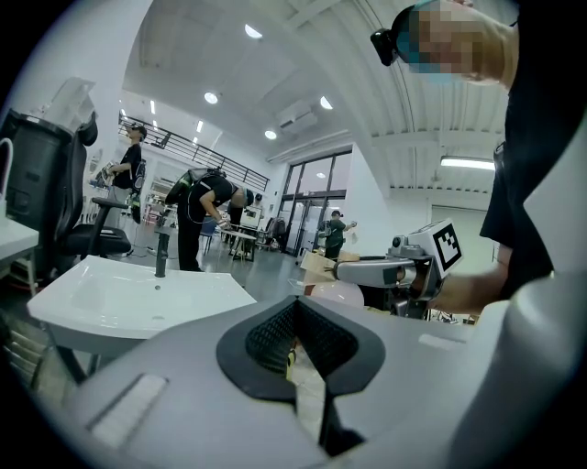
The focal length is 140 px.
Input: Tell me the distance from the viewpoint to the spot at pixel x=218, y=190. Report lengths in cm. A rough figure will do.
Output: about 133 cm
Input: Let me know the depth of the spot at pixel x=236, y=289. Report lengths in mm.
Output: about 572 mm
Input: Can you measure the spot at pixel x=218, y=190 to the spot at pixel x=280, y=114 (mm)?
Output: about 4990 mm
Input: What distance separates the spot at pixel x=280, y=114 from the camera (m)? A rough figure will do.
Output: about 4.34 m
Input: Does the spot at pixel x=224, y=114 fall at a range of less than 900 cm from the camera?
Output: yes
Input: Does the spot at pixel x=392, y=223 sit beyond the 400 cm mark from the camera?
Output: no
